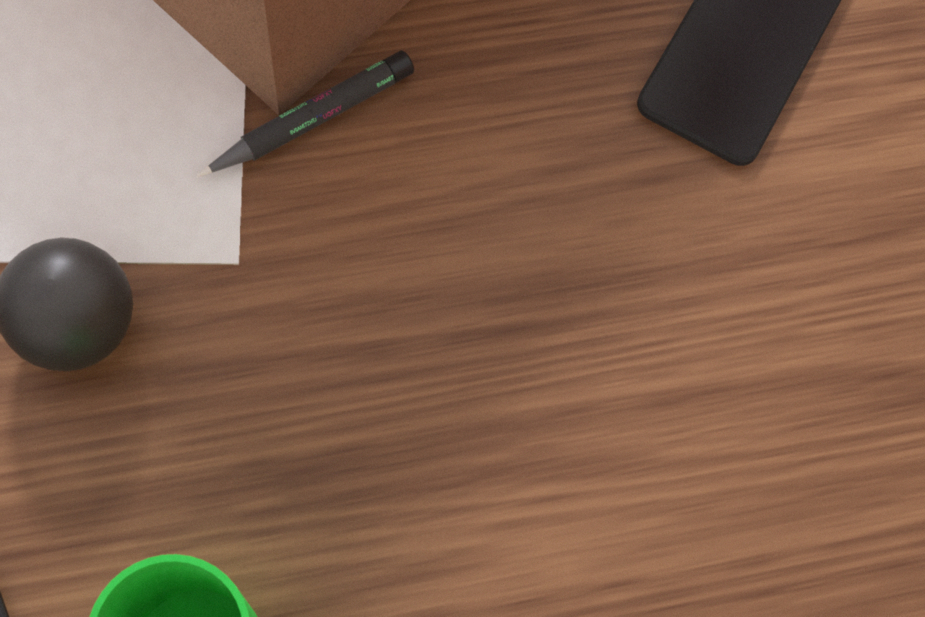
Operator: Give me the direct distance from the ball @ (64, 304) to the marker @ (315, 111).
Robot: 17.8 cm
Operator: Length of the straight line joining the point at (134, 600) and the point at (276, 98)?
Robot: 27.7 cm
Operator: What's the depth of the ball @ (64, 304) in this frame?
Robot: 65.5 cm
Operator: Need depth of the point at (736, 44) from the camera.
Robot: 78.8 cm
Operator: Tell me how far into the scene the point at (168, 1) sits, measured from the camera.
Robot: 76.0 cm
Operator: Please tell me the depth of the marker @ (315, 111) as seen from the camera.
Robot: 74.8 cm
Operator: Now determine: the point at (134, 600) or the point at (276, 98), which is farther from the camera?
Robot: the point at (276, 98)
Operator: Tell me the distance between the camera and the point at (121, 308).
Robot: 67.6 cm
